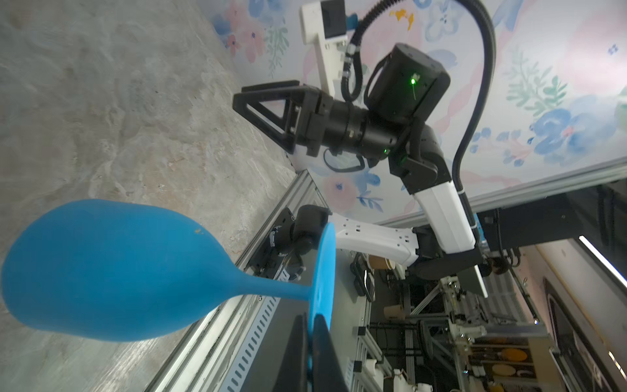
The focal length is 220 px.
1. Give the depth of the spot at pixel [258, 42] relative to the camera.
Roughly 62.0 cm.
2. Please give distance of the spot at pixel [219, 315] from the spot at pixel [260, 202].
Roughly 24.3 cm.
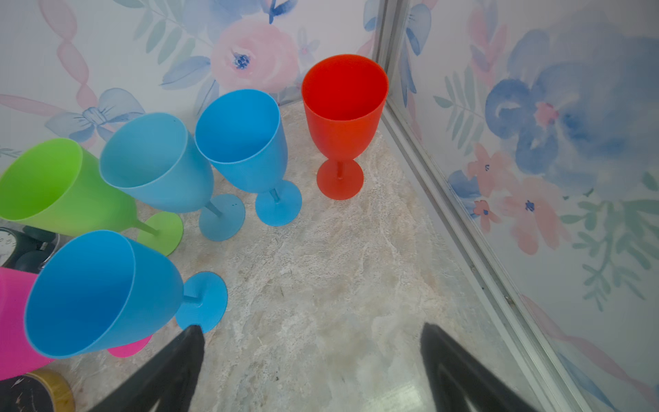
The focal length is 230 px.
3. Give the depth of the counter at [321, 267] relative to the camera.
Roughly 32.3 cm.
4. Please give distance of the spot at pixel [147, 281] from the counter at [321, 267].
Roughly 20.3 cm.
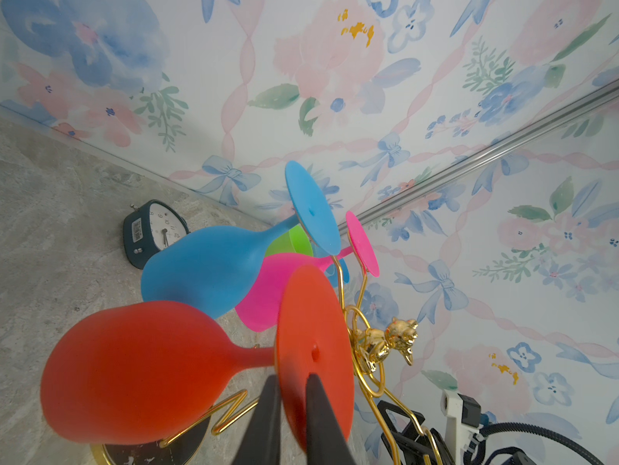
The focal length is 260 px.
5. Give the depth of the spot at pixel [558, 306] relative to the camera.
Roughly 67.1 cm.
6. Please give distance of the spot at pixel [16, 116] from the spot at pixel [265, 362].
Roughly 44.6 cm.
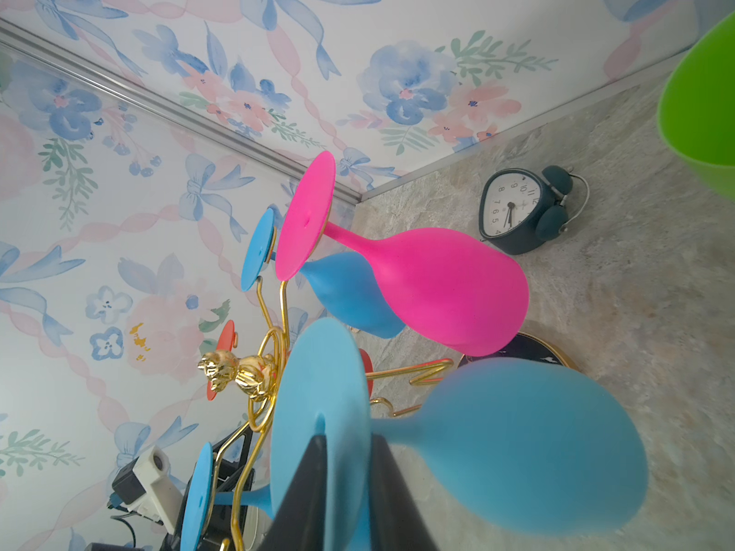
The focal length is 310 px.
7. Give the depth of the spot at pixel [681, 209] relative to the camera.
Roughly 29.2 cm.
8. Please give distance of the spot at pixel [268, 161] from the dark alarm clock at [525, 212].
Roughly 60.9 cm.
